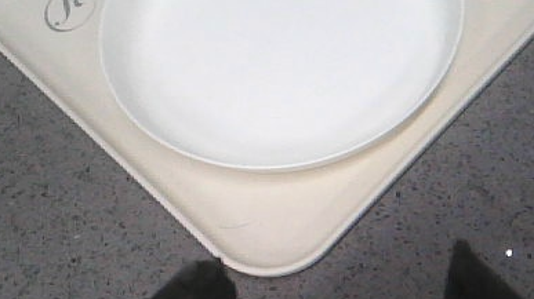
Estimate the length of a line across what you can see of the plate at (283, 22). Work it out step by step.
Real span ≈ 18.4 cm
Edges: (101, 24), (461, 24)
Apparent span = 461 - 101 = 360 px
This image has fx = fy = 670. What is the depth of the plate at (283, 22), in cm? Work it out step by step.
Depth = focal length · real span / apparent span = 670 · 18.4 / 360 = 34.2 cm
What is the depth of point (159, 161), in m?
0.324
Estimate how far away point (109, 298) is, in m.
0.298
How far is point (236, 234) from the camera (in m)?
0.304
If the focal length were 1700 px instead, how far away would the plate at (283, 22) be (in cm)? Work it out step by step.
Depth = focal length · real span / apparent span = 1700 · 18.4 / 360 = 86.9 cm
